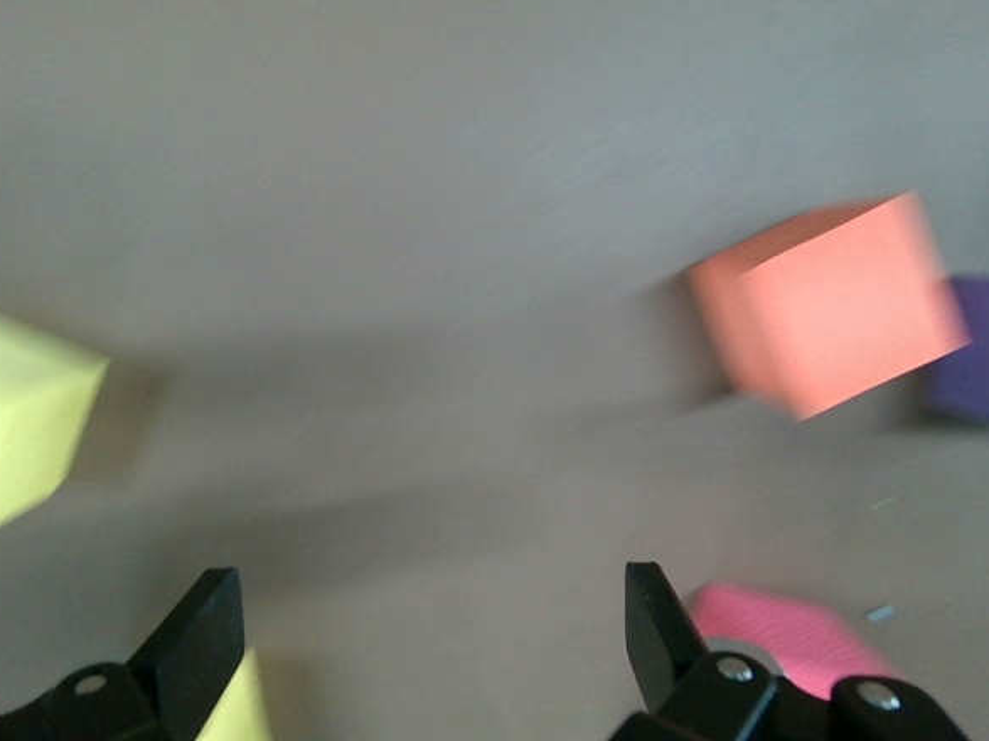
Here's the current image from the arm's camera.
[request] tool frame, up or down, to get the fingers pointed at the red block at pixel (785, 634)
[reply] down
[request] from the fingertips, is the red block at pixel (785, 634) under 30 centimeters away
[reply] yes
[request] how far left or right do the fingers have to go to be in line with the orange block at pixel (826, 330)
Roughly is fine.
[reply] right: 14 centimeters
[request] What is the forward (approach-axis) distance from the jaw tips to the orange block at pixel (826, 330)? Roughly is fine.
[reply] around 8 centimeters
